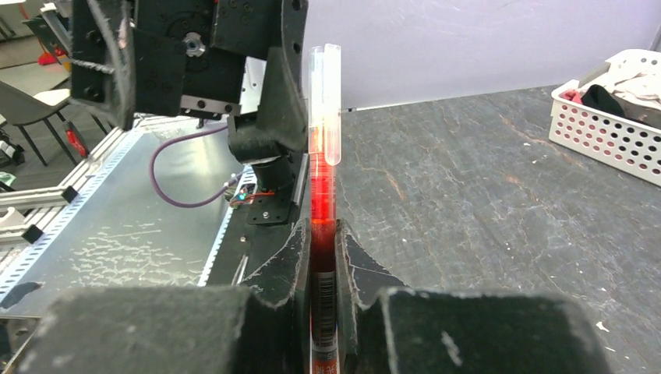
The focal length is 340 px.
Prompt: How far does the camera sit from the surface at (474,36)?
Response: Approximately 70.2 centimetres.

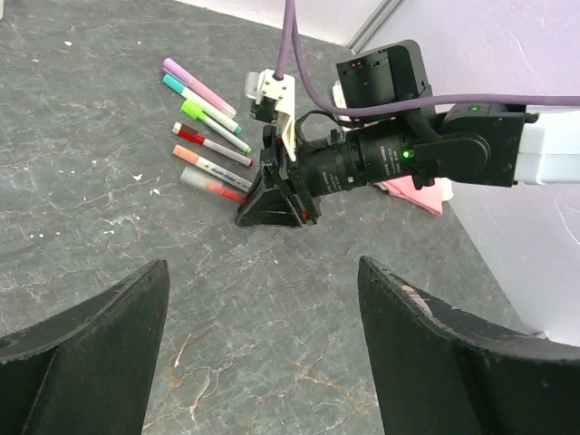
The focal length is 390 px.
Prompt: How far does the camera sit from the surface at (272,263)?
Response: Approximately 46.2 centimetres.

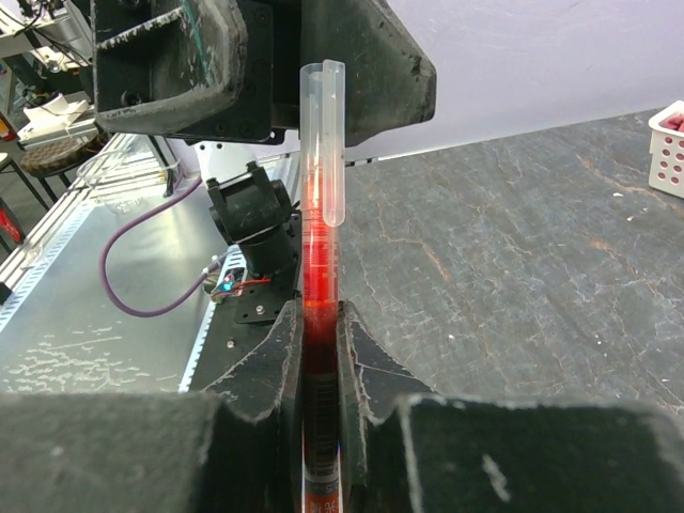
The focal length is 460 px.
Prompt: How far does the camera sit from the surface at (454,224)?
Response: Approximately 59.6 centimetres.

